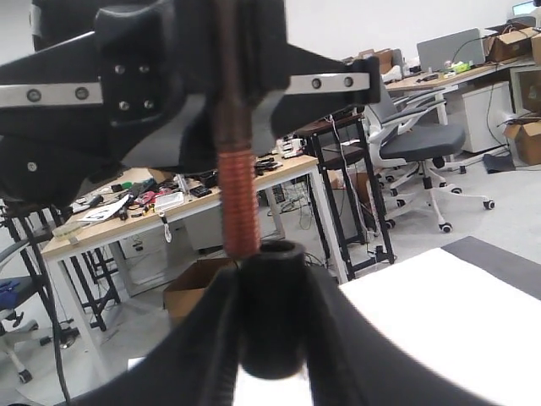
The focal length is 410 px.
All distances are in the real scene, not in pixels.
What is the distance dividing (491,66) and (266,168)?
238.7 centimetres

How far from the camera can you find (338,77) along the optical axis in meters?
0.17

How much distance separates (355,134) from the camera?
231.5cm

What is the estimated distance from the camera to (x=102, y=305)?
107.03 inches

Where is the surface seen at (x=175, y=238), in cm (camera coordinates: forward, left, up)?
(354.3, 81.6, -46.3)

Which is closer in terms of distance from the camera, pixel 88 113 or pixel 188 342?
pixel 188 342

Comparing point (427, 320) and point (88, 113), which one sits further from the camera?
point (427, 320)

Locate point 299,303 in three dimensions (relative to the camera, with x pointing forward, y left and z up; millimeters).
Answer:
(111, -8, -32)

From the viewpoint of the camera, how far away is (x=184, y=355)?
0.243 ft

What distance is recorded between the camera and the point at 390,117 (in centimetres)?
252.6

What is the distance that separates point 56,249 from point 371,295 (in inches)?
55.34

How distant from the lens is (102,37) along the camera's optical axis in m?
0.13

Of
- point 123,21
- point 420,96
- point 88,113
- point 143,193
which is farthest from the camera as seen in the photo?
point 420,96

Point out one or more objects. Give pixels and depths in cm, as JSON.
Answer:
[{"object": "sleeve", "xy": [270, 338], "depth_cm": 10.9}]

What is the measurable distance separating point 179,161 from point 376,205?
2330mm

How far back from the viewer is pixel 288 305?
10.9 cm

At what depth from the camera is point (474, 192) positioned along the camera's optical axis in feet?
9.44

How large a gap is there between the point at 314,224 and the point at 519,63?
2014 mm
